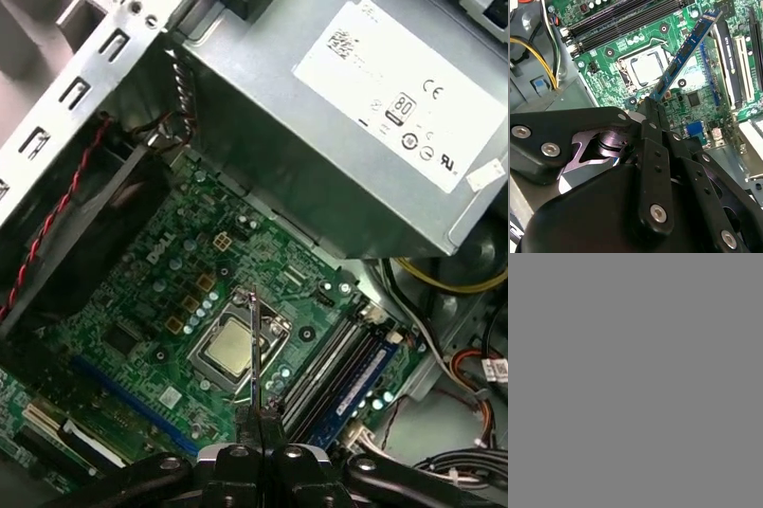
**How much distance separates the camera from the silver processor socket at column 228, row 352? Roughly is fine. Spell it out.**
Twelve inches

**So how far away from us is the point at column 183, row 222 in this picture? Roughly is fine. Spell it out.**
Twelve inches

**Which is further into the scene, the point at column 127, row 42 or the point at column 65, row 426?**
The point at column 65, row 426

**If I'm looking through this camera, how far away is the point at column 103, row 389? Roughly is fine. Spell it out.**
Eleven inches

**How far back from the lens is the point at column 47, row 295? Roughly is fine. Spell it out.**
Seven inches

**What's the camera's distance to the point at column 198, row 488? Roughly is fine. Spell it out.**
Four inches

